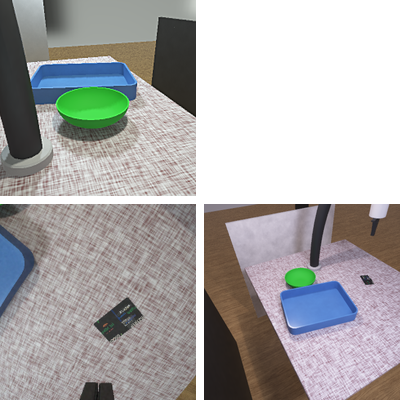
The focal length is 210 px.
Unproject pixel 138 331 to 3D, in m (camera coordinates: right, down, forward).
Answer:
(0.079, 0.057, 0.415)

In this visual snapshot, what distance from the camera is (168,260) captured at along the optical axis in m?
0.377

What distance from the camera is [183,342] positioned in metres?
0.416

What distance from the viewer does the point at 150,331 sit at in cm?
41.4

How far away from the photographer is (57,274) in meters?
0.397

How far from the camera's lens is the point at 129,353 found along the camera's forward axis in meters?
0.429

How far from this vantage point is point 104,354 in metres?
0.433

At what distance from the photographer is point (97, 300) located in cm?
40.5

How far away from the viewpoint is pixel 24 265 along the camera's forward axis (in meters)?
0.350

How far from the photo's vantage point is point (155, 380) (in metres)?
0.443
